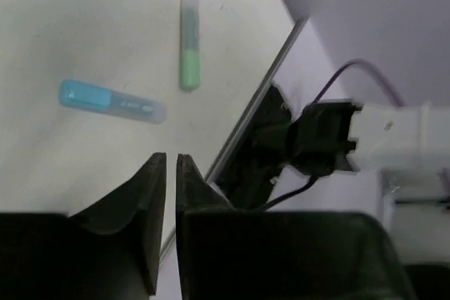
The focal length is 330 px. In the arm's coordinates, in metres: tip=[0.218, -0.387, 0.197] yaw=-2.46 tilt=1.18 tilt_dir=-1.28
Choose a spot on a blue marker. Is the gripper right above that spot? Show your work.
Blue marker: at (77, 95)
Where the gripper would land: (36, 164)
Gap right in the image ≈ 0.026 m
Gap up in the image ≈ 0.062 m
Image right, in the arm's axes = (cos(yaw), sin(yaw)) = (cos(-2.46), sin(-2.46)) = (-0.777, -0.630)
Image up, in the arm's axes = (-sin(yaw), cos(yaw)) = (0.630, -0.777)
Move = gap right × image right + gap up × image up = 0.026 × (-0.777, -0.630) + 0.062 × (0.630, -0.777) = (0.019, -0.065) m
Target = tip + move = (0.218, -0.387) + (0.019, -0.065) = (0.237, -0.452) m
Distance to move = √(0.019² + (-0.065)²) = 0.068 m
Lined up (within 0.02 m)? 0.068 ≥ 0.02, so no
